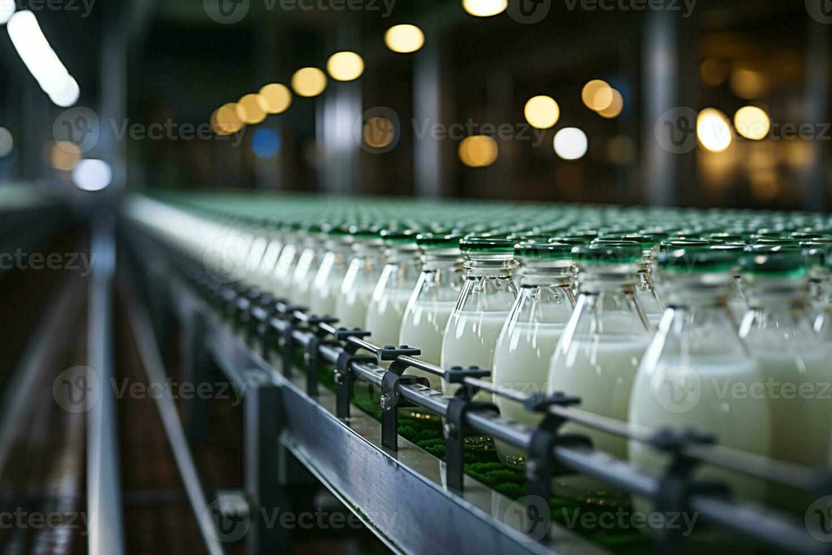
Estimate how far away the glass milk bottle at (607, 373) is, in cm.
69.4
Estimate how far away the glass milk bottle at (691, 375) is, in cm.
60.2
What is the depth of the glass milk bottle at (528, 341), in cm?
80.0
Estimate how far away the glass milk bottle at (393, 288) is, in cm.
115.1
